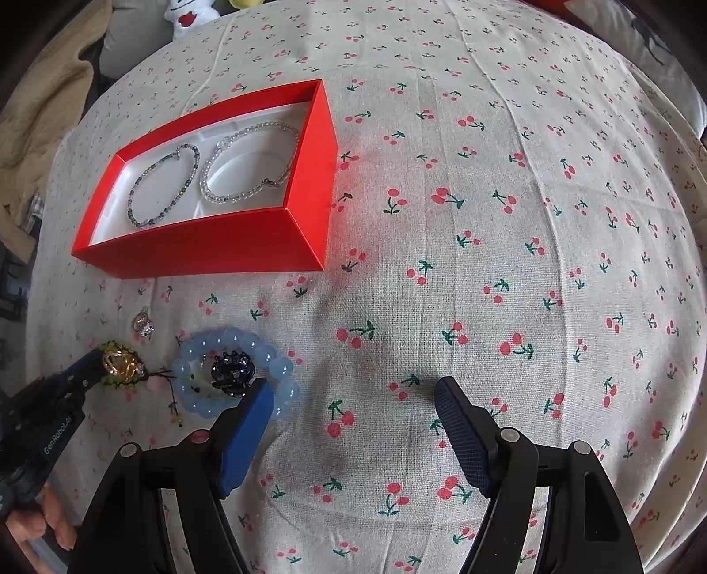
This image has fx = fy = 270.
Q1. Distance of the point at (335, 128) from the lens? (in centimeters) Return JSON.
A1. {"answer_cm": 15.6}

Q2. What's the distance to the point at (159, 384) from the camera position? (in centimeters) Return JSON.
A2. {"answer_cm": 13.7}

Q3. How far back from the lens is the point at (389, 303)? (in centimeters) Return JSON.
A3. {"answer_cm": 12.6}

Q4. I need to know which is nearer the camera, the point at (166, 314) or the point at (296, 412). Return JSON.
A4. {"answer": "point at (296, 412)"}

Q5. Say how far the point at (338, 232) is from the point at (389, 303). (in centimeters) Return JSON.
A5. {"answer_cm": 4.7}

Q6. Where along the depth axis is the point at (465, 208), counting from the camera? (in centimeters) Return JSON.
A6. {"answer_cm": 13.0}

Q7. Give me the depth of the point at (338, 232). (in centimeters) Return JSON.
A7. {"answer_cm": 14.0}

